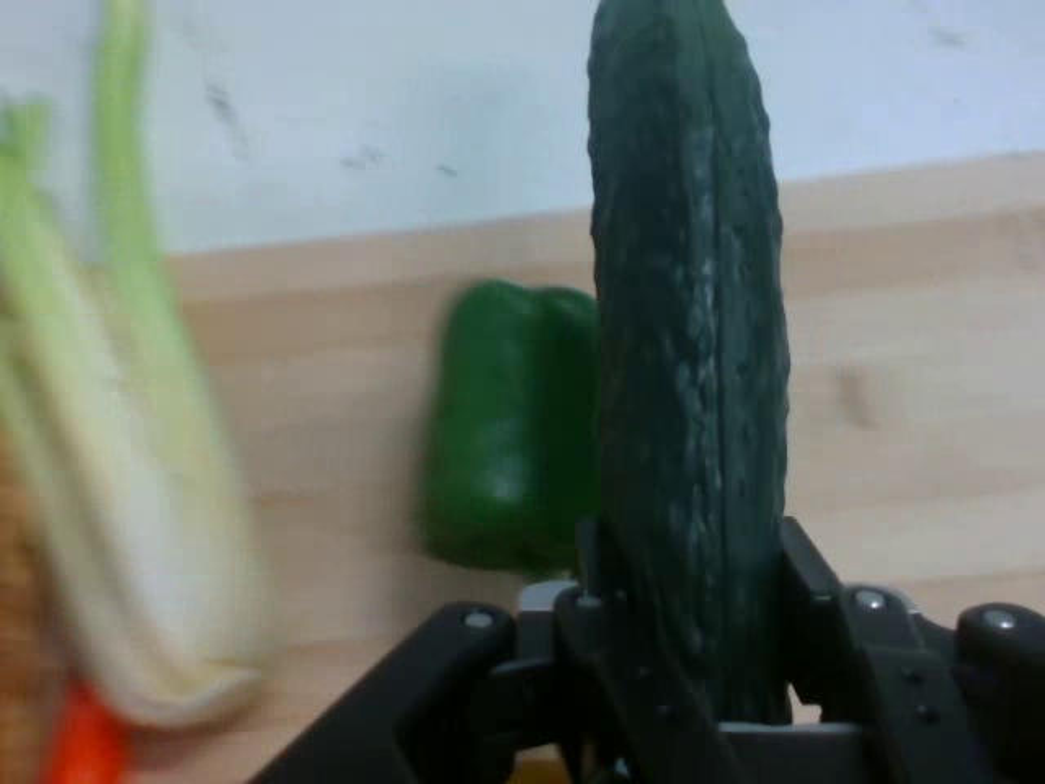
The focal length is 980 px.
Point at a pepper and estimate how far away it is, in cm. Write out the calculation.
Pixel: (500, 425)
Edges: (500, 570), (529, 286)
Span in pixels = √((529 − 500)² + (570 − 286)²) = 285 px
Real span ≈ 7.9 cm
Distance = focal length × real span ÷ span in pixels = 980 × 7.9 ÷ 285 = 27.2 cm
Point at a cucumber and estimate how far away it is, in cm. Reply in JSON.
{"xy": [696, 329], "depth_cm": 15.1}
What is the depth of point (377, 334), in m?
0.330
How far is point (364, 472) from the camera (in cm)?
31.7
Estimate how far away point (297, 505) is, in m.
0.315
